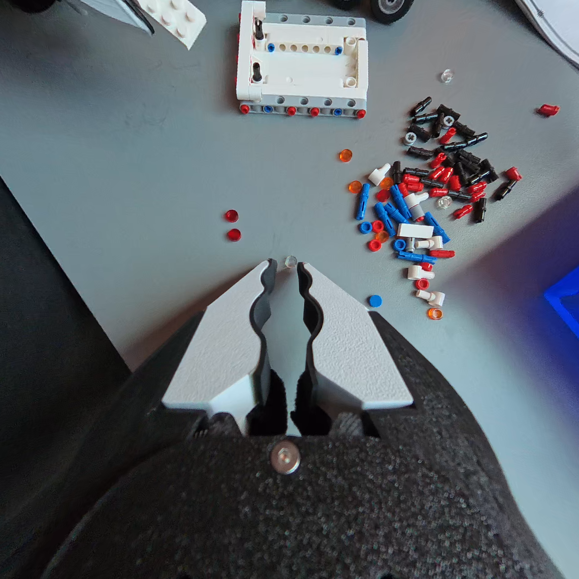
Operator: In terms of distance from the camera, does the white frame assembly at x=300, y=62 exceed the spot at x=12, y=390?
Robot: yep
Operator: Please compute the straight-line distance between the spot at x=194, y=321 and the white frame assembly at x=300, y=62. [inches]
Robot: 7.8 in
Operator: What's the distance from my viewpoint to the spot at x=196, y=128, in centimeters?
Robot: 16.9 cm
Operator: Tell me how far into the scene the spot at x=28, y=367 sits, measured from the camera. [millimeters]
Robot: 137 mm
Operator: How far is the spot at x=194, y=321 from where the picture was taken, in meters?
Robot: 0.090 m
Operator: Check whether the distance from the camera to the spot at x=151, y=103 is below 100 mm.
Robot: nope
